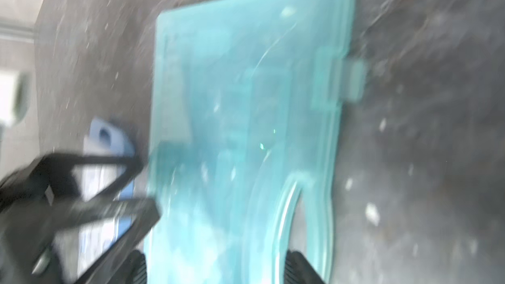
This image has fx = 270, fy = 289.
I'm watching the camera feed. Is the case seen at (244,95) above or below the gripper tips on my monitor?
Above
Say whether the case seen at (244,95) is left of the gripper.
No
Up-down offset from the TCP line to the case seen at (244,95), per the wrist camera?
Up: 1.4 cm
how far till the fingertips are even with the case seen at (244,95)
10.2 cm
